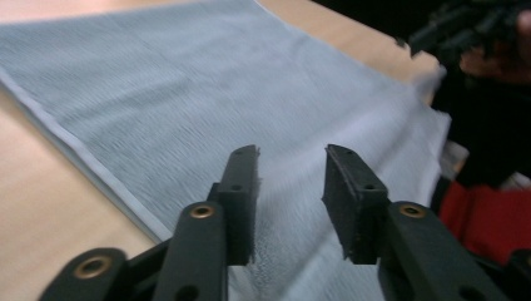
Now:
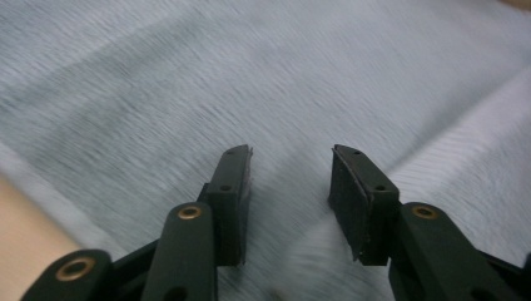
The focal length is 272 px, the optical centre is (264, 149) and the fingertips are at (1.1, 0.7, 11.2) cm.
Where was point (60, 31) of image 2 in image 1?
[106, 85]
